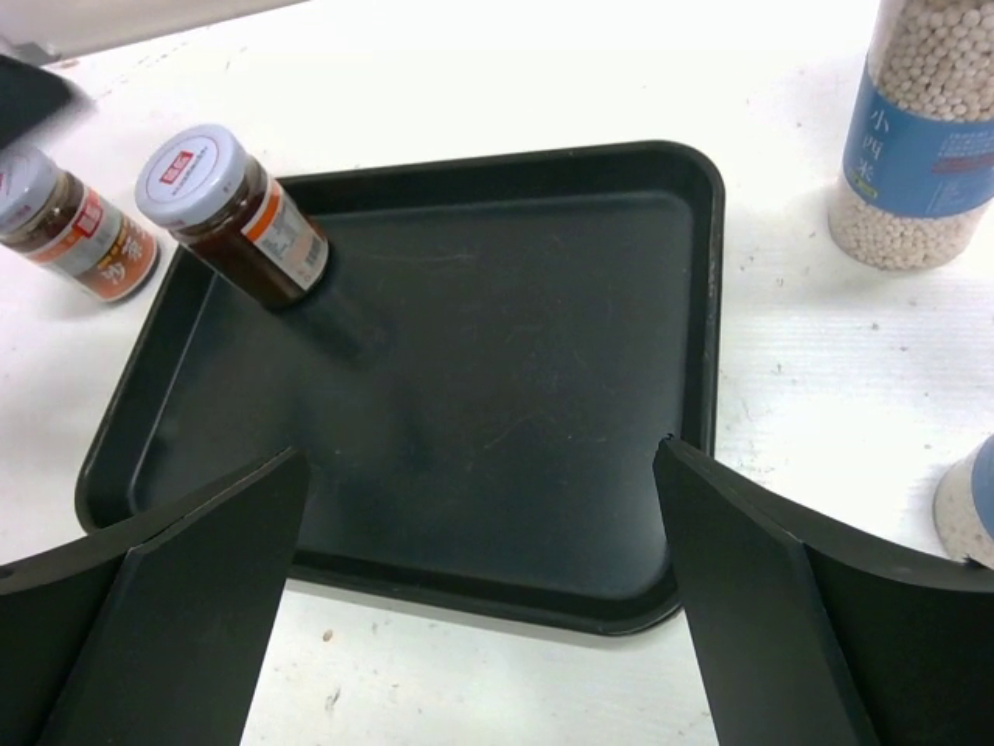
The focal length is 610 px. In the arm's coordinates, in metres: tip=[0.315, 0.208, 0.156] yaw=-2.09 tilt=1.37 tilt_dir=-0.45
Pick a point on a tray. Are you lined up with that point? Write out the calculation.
Tray: pixel (539, 291)
Where the gripper would land if it went straight down: (591, 562)
Gap right in the picture ≈ -0.016 m
Gap up in the picture ≈ 0.141 m
Picture right, in the arm's axes = (cos(yaw), sin(yaw)) = (cos(-2.09), sin(-2.09)) = (-0.496, -0.868)
Picture up, in the arm's axes = (-sin(yaw), cos(yaw)) = (0.868, -0.496)
Move = gap right * picture right + gap up * picture up = -0.016 * (-0.496, -0.868) + 0.141 * (0.868, -0.496) = (0.130, -0.056) m
Goal = tip + move = (0.315, 0.208) + (0.130, -0.056) = (0.445, 0.152) m
Length of the move = sqrt(0.130^2 + (-0.056)^2) = 0.142 m
Lined up (within 0.02 m)? 0.142 >= 0.02, so no
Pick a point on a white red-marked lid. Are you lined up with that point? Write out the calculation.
White red-marked lid: pixel (191, 177)
Where the gripper would land if it went straight down: (591, 562)
Gap right in the picture ≈ -0.168 m
Gap up in the picture ≈ 0.181 m
Picture right, in the arm's axes = (cos(yaw), sin(yaw)) = (cos(-2.09), sin(-2.09)) = (-0.496, -0.868)
Picture up, in the arm's axes = (-sin(yaw), cos(yaw)) = (0.868, -0.496)
Move = gap right * picture right + gap up * picture up = -0.168 * (-0.496, -0.868) + 0.181 * (0.868, -0.496) = (0.240, 0.056) m
Goal = tip + move = (0.315, 0.208) + (0.240, 0.056) = (0.555, 0.264) m
Length of the move = sqrt(0.240^2 + 0.056^2) = 0.246 m
Lined up (within 0.02 m)? 0.246 >= 0.02, so no
